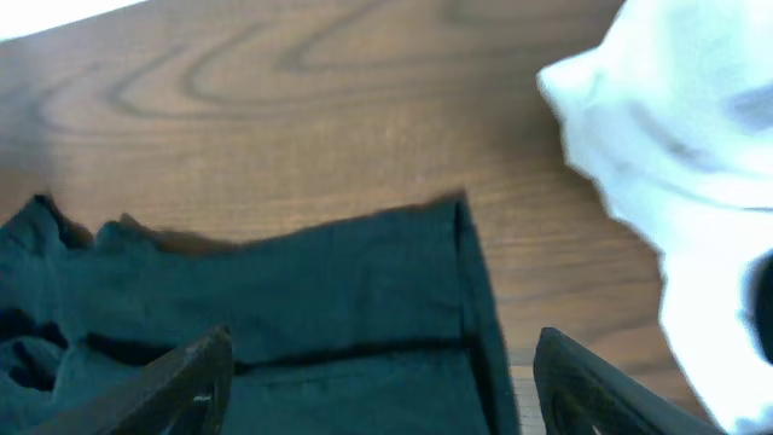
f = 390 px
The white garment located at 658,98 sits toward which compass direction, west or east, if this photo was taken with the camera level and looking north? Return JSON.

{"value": "east"}

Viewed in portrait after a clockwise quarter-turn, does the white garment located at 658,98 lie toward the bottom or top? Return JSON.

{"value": "bottom"}

